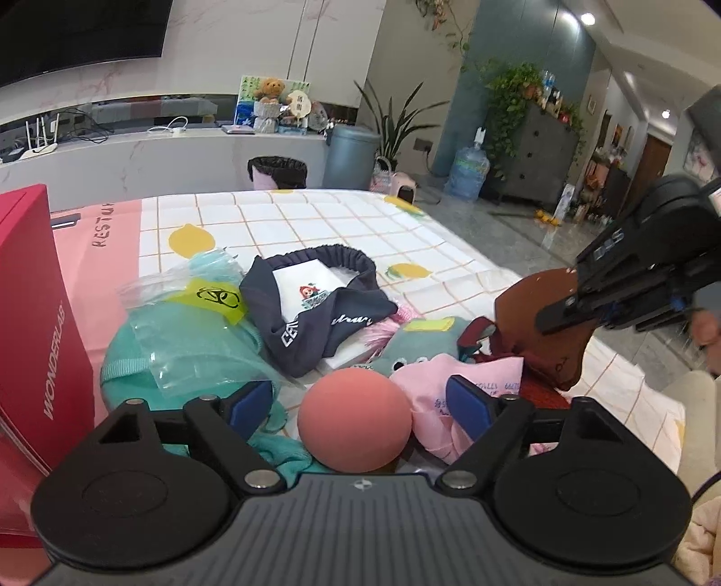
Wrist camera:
<question>Tell me the distance from the camera to the pink cloth located at 427,389. Reply in plain English.</question>
<answer>Roughly 6.4 inches.</answer>
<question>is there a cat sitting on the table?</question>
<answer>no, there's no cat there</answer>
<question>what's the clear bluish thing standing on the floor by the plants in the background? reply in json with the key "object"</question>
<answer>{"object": "large water bottle"}</answer>
<question>i need the depth for the pink ball located at 355,419
Reply in plain English.</question>
<answer>Around 5.7 inches.</answer>
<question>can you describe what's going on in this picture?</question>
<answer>a black gripper is facing a pile of mixed soft items on a table with a white checked cover, and another black robotic device reaches in from the right near something brown. a red box stands on the left. behind the table there's a room with plants, bins, a shelf of small things and a grey tiled floor.</answer>
<question>Work out which of the spot at pixel 500,180 and the spot at pixel 327,323 is closer to the camera. Reply in plain English.</question>
<answer>The spot at pixel 327,323 sits closer.</answer>
